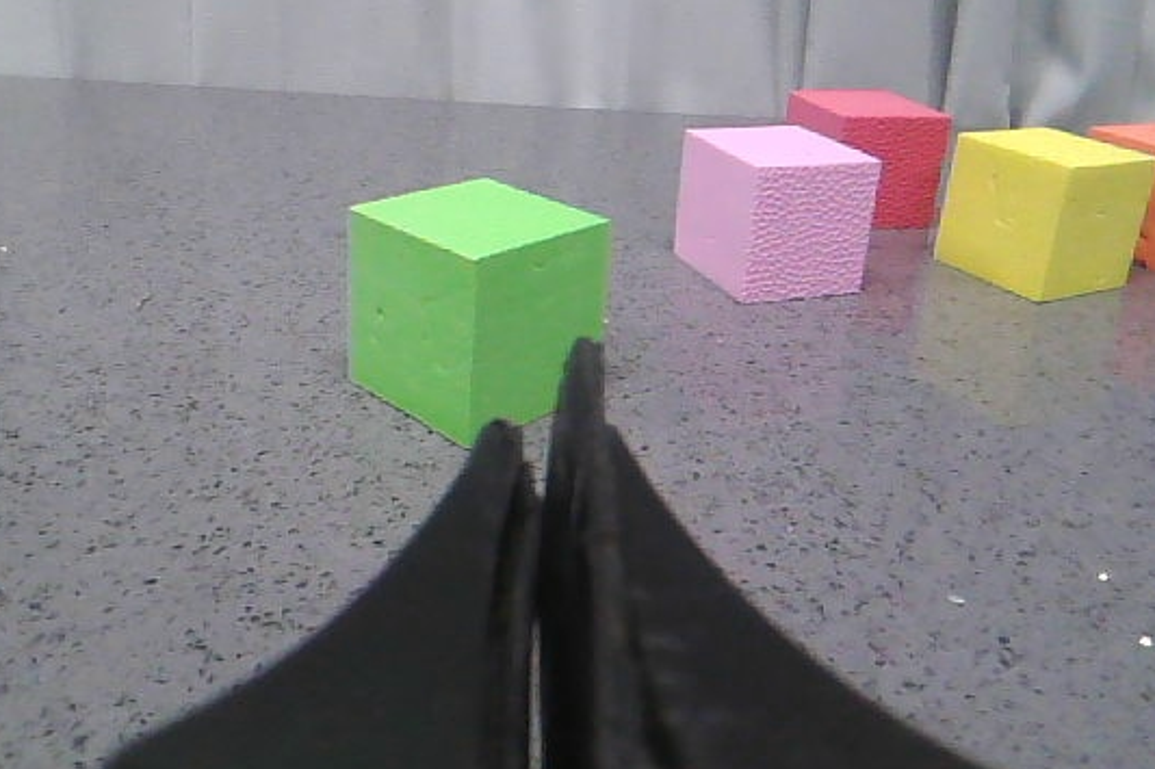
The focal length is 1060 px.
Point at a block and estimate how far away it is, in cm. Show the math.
Pixel: (772, 219)
Edges: (679, 205), (869, 224)
Size in pixels = √((869 − 679)² + (224 − 205)²) = 191 px
True size ≈ 8.2 cm
Distance from the camera = focal length × true size / size in pixels = 1060 × 8.2 / 191 = 45.5 cm
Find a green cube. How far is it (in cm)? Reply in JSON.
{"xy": [479, 274], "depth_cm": 30.2}
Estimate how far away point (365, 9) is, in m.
0.766
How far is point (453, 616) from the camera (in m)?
0.075
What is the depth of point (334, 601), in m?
0.252
